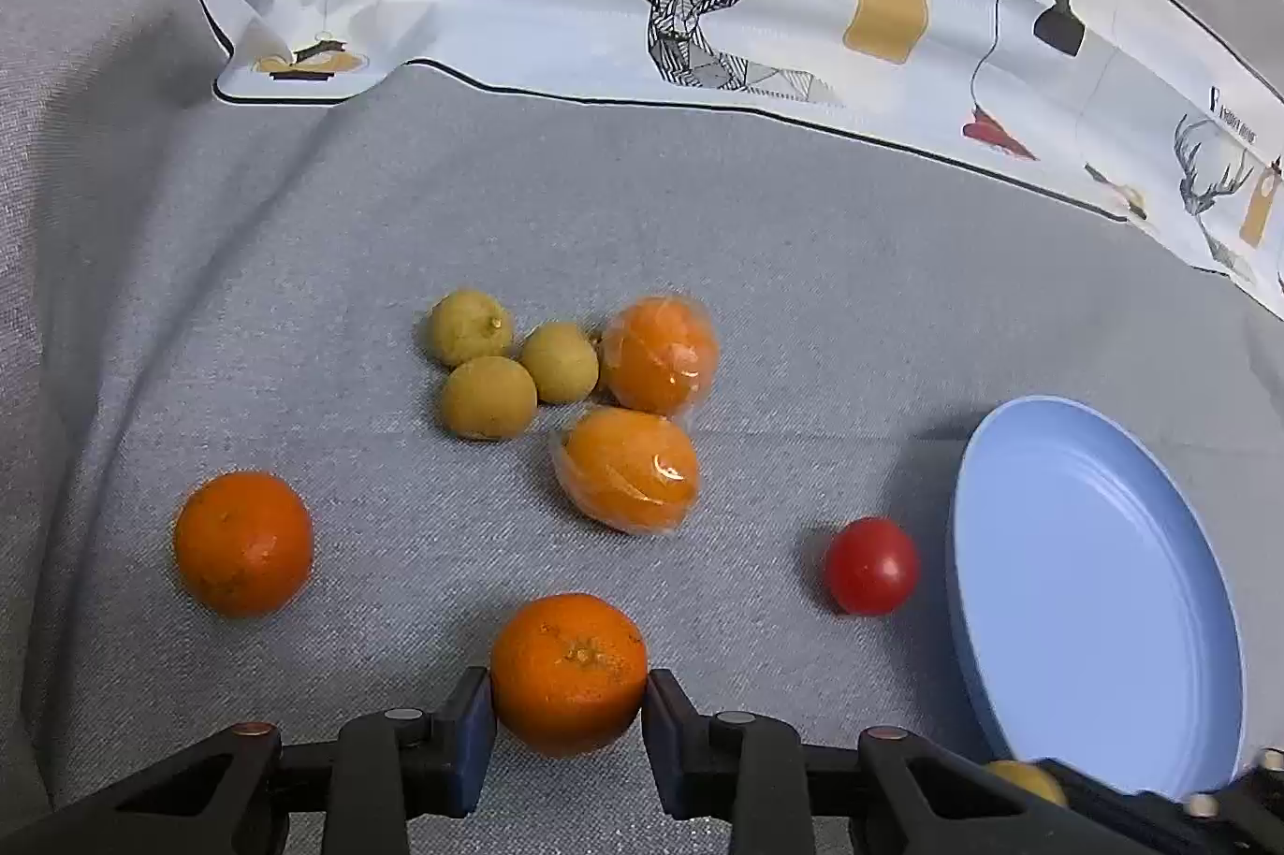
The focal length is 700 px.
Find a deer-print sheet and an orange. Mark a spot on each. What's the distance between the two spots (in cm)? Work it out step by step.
Deer-print sheet: pixel (957, 28), depth: about 37.2 cm
Orange: pixel (568, 658), depth: about 14.2 cm
Difference in the image plane: about 49.9 cm
Depth difference = 37.2 - 14.2 = 23.0 cm
Straight-line distance = sqrt(difference in the image plane^2 + depth difference^2) = sqrt(49.9^2 + 23.0^2) = 54.9 cm
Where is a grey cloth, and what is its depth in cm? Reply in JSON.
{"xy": [115, 286], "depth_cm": 20.8}
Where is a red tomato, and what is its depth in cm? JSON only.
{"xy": [869, 560], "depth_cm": 20.1}
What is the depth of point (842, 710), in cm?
19.9
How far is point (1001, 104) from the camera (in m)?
0.412
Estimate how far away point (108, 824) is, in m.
0.061
